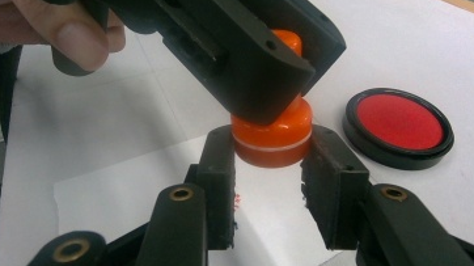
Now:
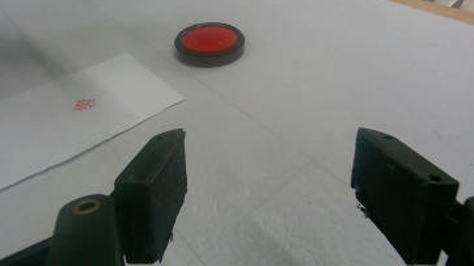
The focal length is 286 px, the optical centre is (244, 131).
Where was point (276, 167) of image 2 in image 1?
out of view
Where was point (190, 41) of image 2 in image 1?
[370, 115]
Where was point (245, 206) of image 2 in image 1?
out of view
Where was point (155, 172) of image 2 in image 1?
on the gripper
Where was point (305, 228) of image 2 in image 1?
out of view
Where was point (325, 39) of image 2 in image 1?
out of view
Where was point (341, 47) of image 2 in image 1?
out of view
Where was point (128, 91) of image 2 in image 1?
[285, 189]
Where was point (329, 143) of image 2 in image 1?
out of view
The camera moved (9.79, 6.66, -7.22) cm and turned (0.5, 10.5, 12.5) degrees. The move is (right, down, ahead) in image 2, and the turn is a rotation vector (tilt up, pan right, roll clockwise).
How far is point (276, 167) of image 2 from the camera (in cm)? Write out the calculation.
In image 1: out of view, so can't triangulate
Estimated depth ≈ 18.1 cm
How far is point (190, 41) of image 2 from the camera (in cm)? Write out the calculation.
In image 1: (370, 115)
Lens distortion: small
With the camera's turn undone = (370, 115) rotated by (-0.5, -10.5, -12.5) degrees = (306, 99)
Parallax in x = 306 − 190 = 116 px
Pixels from centre = 306 − 244 = 62 px
Depth = (focal length × move right − pixels from centre × move ahead) ÷ parallax = (286 × 9.79 − 62 × (-7.22)) ÷ 116 = (2799.94 − (-447.64)) ÷ 116 = 3247.58 ÷ 116 = 28.0 cm
